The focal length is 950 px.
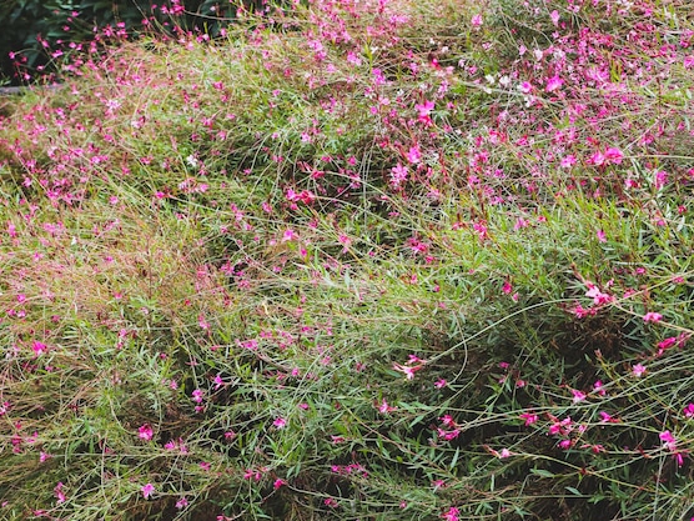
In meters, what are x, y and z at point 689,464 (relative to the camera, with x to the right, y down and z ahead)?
(0.78, 0.46, 2.16)

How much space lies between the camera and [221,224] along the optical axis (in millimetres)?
3407

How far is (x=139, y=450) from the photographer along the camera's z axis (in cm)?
263

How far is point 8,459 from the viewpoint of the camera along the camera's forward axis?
2816mm

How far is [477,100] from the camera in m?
3.65

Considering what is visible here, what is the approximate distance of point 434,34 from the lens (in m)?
4.00

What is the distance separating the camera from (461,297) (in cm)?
244

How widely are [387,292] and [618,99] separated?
1107 millimetres

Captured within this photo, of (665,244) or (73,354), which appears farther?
(73,354)

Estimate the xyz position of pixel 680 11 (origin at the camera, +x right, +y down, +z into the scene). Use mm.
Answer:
(1349, -1004, 3839)

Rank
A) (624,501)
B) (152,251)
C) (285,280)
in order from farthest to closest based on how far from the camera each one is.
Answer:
(152,251) > (285,280) > (624,501)

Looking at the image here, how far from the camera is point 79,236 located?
11.7 feet

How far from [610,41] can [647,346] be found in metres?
1.64

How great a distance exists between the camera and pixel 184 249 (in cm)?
335

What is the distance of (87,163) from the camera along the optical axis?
13.0 ft

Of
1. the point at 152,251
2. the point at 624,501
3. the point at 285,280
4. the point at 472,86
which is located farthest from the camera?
the point at 472,86

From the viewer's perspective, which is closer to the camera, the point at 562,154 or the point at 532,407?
the point at 532,407

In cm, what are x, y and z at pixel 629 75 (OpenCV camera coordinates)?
(104, -68, 350)

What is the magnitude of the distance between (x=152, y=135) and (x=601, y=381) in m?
2.45

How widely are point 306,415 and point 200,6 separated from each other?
12.0ft

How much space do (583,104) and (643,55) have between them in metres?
0.43

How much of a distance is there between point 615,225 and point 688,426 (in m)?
0.54
